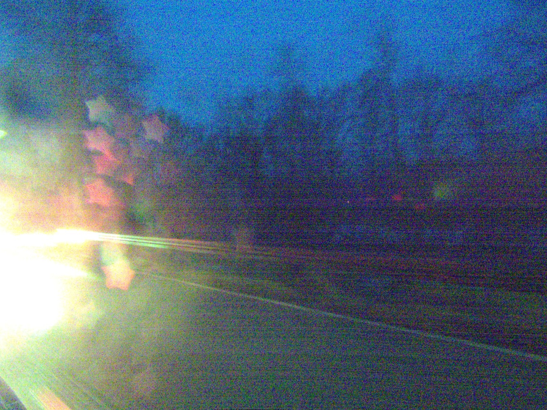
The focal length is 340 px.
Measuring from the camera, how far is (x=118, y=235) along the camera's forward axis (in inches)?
426

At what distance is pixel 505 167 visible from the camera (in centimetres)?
2204

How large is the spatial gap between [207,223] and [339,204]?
23267mm

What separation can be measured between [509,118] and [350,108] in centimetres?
2893

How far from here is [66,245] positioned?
6.94m

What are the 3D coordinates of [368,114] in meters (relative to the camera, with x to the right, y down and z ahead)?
(0.30, -0.28, 1.11)

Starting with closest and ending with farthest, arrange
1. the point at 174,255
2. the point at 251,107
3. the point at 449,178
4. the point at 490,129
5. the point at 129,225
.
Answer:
1. the point at 251,107
2. the point at 174,255
3. the point at 449,178
4. the point at 490,129
5. the point at 129,225

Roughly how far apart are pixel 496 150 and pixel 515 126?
2.82m

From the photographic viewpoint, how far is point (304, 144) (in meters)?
37.0

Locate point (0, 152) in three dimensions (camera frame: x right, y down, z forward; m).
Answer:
(-27.74, -5.17, 33.33)

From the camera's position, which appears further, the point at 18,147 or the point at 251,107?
the point at 18,147

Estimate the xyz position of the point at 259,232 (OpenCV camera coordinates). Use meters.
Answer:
(-2.28, 4.27, 54.89)

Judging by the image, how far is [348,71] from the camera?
4.10 ft

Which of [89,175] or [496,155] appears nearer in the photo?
[496,155]

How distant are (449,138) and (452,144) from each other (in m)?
0.61

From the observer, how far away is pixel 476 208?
24114 mm

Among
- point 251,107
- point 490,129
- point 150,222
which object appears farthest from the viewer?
point 150,222

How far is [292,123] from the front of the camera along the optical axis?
1491 mm

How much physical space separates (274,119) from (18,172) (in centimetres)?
4292

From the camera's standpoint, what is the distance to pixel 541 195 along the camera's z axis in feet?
78.6

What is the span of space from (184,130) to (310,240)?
30.5m

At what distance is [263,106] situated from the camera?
197 centimetres
